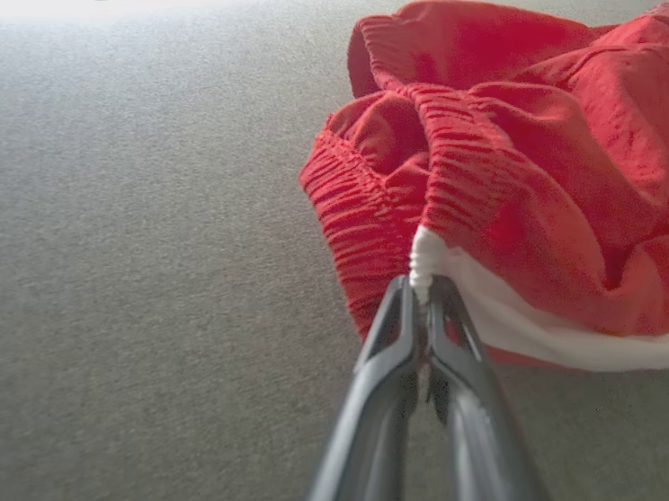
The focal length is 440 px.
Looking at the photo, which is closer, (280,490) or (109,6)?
(280,490)

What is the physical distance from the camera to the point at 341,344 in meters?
0.15

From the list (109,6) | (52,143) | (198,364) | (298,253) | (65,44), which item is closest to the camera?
(198,364)

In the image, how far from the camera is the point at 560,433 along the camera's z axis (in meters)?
0.13

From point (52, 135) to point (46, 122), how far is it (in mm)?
12

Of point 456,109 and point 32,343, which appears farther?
point 32,343

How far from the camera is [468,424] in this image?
2.58 inches

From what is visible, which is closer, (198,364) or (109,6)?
(198,364)

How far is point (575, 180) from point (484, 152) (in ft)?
0.14

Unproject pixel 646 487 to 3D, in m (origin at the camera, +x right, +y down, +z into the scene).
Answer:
(0.096, 0.075, 0.125)

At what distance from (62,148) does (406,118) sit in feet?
0.52

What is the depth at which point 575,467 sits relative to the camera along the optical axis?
0.417 ft

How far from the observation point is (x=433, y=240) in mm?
99

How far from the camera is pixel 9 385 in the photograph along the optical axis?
14.2cm

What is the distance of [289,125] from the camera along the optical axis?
211 mm

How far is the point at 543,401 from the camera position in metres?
0.14

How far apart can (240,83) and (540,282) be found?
188 mm

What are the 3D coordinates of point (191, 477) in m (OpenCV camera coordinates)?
(-0.037, 0.060, 0.128)

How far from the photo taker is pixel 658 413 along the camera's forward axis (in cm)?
13.4

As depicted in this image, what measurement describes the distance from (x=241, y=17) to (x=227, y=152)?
0.481 feet

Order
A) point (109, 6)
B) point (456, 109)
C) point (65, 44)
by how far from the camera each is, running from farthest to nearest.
point (109, 6)
point (65, 44)
point (456, 109)

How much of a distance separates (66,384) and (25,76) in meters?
0.19

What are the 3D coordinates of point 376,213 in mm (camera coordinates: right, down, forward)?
(10, -9, 111)
